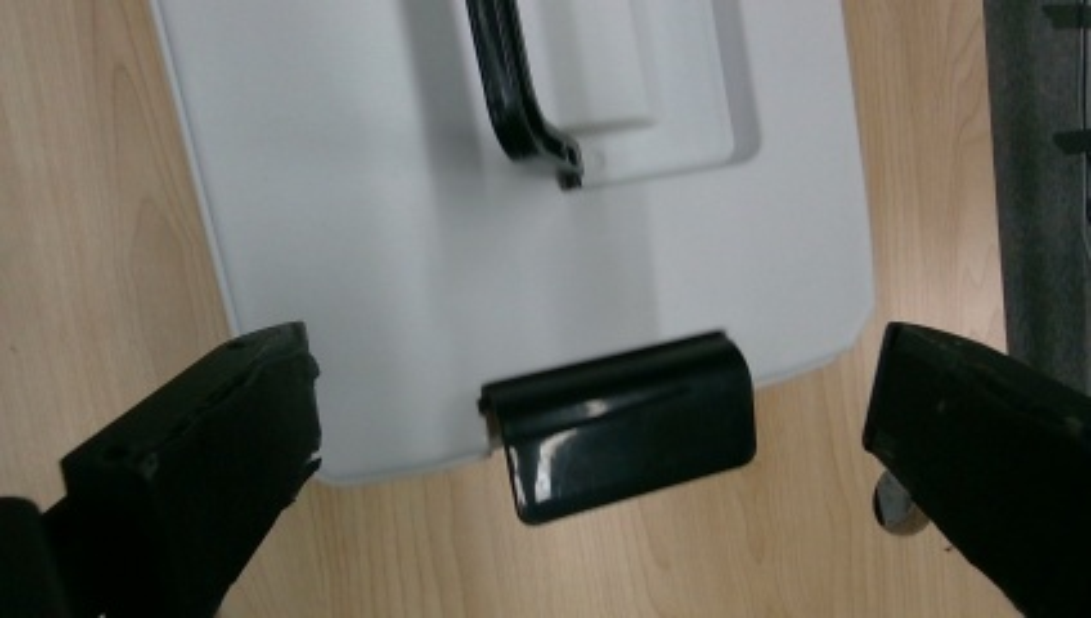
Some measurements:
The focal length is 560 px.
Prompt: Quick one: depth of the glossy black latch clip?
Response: Approx. 0.139 m.

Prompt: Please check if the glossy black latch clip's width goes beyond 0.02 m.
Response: Yes.

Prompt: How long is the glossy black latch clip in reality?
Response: Approx. 0.066 m.

